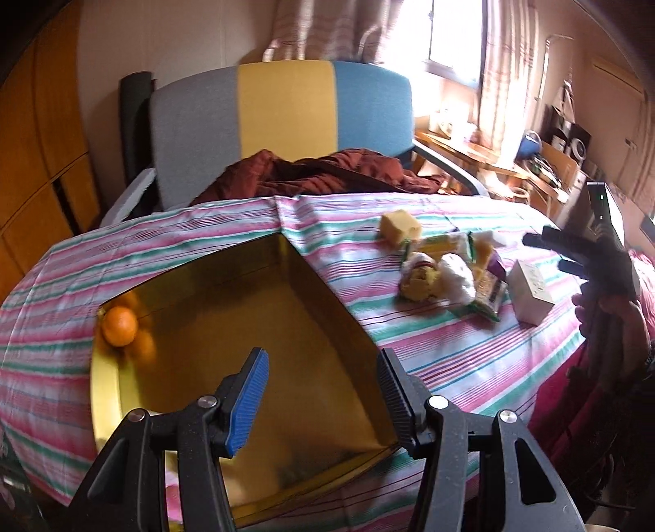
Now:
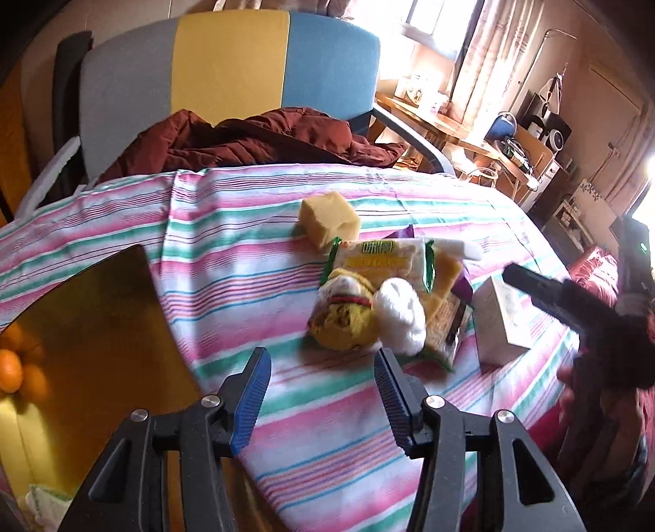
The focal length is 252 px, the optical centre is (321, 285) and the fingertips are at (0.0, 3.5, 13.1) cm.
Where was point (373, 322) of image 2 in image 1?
[439, 280]
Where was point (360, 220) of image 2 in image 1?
[421, 227]
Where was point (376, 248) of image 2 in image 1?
[435, 240]
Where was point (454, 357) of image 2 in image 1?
[497, 312]
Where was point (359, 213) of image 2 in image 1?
[419, 224]
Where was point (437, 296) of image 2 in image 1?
[479, 268]
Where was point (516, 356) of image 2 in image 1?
[545, 314]
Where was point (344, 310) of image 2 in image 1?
[423, 270]
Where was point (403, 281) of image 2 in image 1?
[455, 255]
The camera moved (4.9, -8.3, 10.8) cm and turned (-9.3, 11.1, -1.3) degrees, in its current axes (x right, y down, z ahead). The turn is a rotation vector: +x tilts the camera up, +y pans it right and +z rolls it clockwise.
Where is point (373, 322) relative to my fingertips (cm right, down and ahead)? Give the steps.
In image 1: (439, 280)
Lens distortion: small
Without the rotation = (439, 280) rotated by (9.3, -11.1, 1.3) degrees = (386, 242)
Shift in y = 242 − 322 = -80 px
Pixels from centre = 242 − 285 = -43 px
Depth = (focal length × move down − pixels from centre × move ahead) ÷ shift = (252 × (-8.3) − (-43) × 10.8) ÷ (-80) = (-2091.6 − (-464.4)) ÷ (-80) = -1627.2 ÷ (-80) = 20.3 cm
Right of the camera = (x − centre x) × depth ÷ focal length = (373 − 321) × 20.3 ÷ 252 = 4.2 cm
Down from the camera = (y − centre y) × depth ÷ focal length = (322 − 285) × 20.3 ÷ 252 = 3.0 cm
From the fingertips = (right, down, depth) − fingertips = (4.2, 3.0, 20.3) − (0.0, 3.5, 13.1) = (4.2, -0.5, 7.2) cm
Would closing now pinch that exact spot? no
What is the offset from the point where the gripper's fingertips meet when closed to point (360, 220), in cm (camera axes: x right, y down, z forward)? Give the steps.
In image 1: (421, 227)
Lens distortion: too large to triangulate
Depth by eye ≈ 28.0 cm
Right of the camera ≈ 4.4 cm
Down from the camera ≈ -7.5 cm
From the fingertips = (right, down, depth) − fingertips = (4.4, -7.5, 28.0) − (0.0, 3.5, 13.1) = (4.4, -11.0, 14.9) cm
Would closing now pinch that exact spot? no
